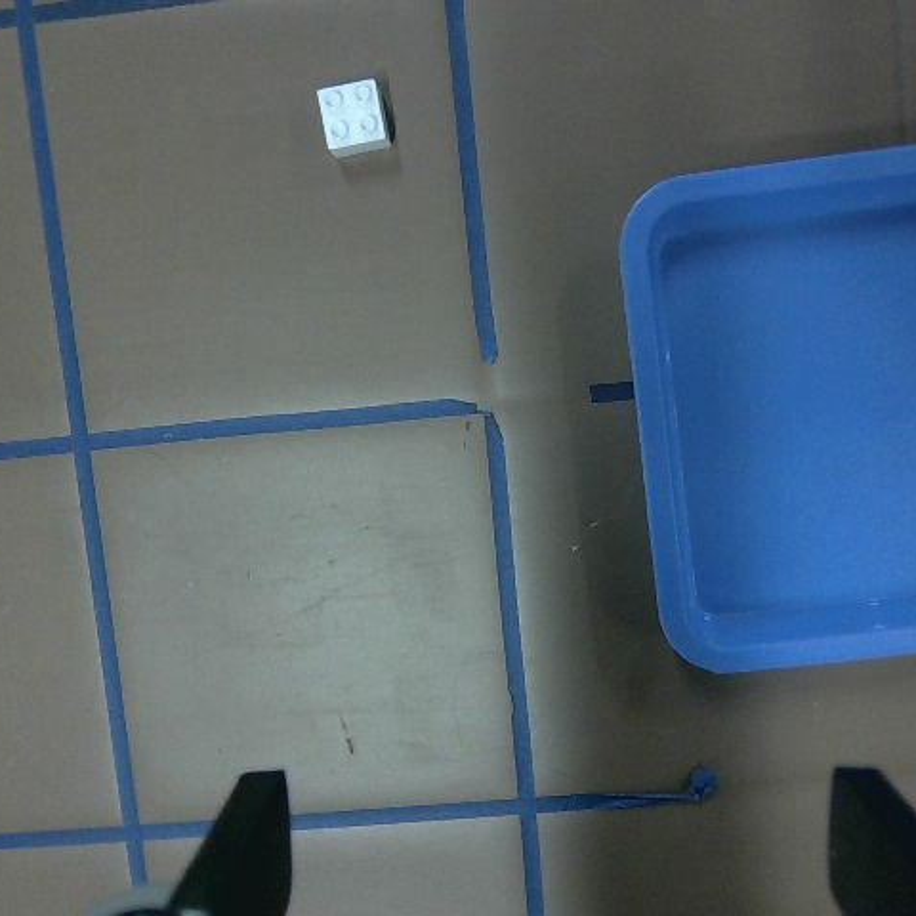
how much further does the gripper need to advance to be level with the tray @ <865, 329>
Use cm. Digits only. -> 34.2
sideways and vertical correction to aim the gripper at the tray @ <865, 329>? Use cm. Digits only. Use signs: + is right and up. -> (+19.3, +9.5)
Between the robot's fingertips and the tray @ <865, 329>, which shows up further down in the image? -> the robot's fingertips
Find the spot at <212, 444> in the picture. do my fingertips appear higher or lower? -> lower
